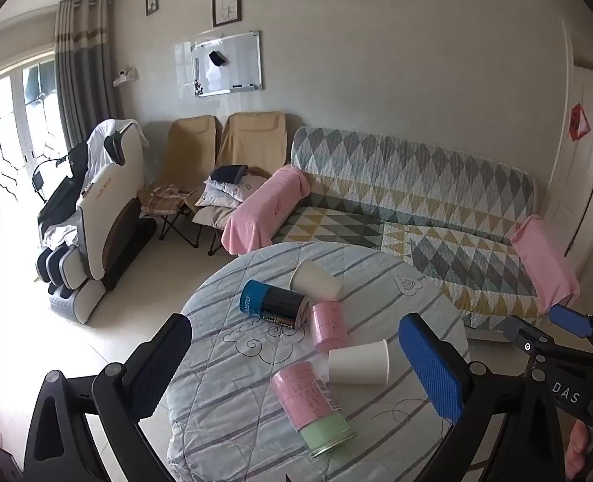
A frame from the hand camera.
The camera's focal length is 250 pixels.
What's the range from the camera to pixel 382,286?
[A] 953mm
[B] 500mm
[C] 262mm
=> [B]
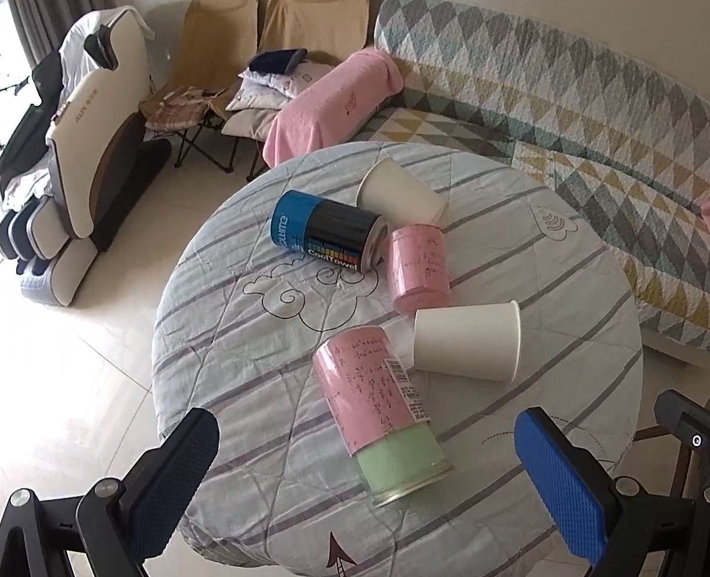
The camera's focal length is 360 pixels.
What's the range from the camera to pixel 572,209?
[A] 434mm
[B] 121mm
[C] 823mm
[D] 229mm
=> [A]
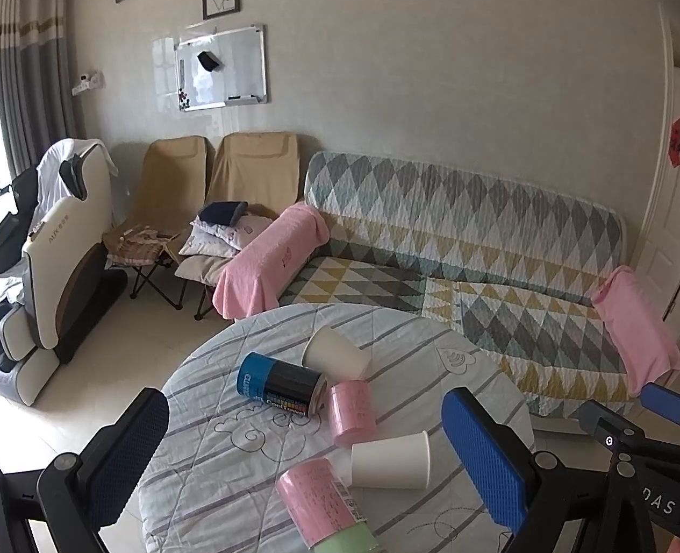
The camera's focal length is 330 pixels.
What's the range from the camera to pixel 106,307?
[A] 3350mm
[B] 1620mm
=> [B]
